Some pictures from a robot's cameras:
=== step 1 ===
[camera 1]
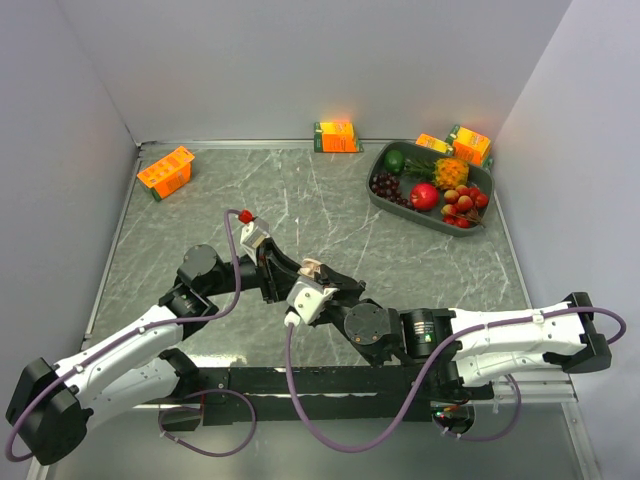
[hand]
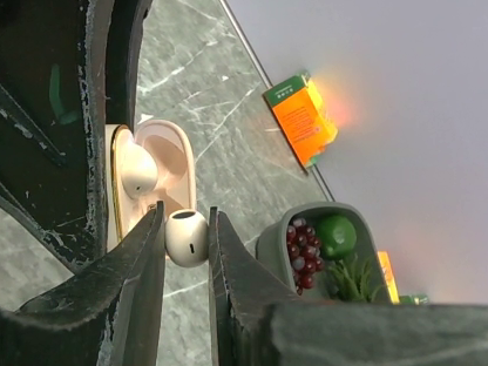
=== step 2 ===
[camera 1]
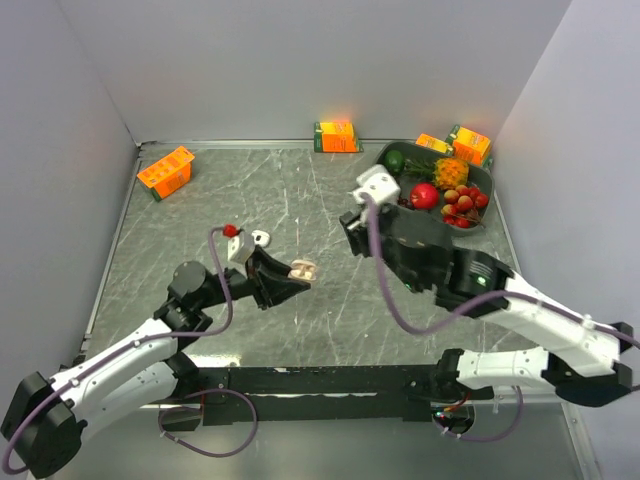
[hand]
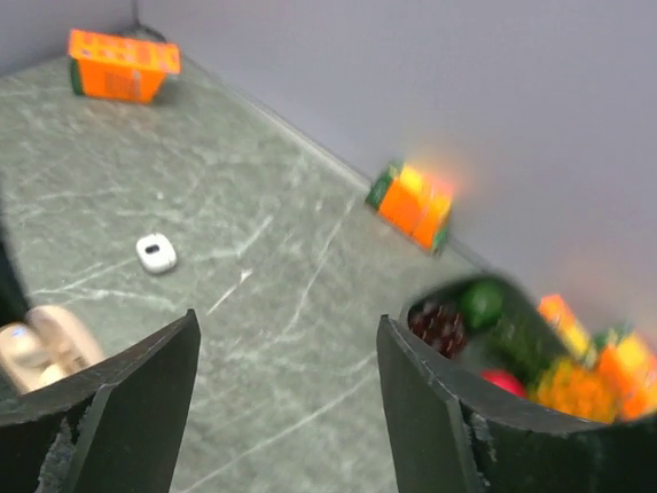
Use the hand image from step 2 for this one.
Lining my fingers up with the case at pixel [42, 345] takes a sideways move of twelve centimetres left.
